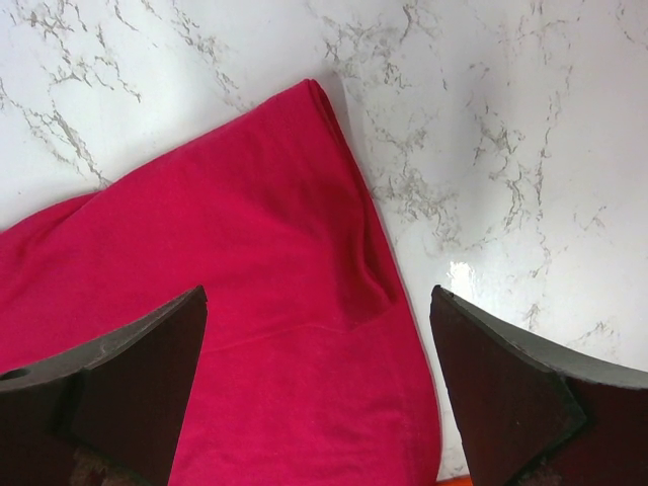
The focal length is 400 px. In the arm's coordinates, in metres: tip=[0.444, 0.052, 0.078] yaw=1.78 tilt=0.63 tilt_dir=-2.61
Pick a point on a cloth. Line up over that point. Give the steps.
Cloth: at (314, 389)
Where the gripper would land: (341, 257)
Offset right in the picture ≈ -0.019 m
Offset up in the picture ≈ -0.088 m
Picture right, in the arm's axes = (cos(yaw), sin(yaw)) = (cos(1.78), sin(1.78)) = (-0.208, 0.978)
Picture up, in the arm's axes = (-sin(yaw), cos(yaw)) = (-0.978, -0.208)
Move = offset right · picture right + offset up · picture up = -0.019 · (-0.208, 0.978) + (-0.088) · (-0.978, -0.208) = (0.090, 0.000) m
Goal = tip + move = (0.444, 0.052) + (0.090, 0.000) = (0.534, 0.052) m
Distance to move = √(0.090² + 0.000²) = 0.090 m
Lined up before the move (within 0.02 m)? 0.090 ≥ 0.02, so no
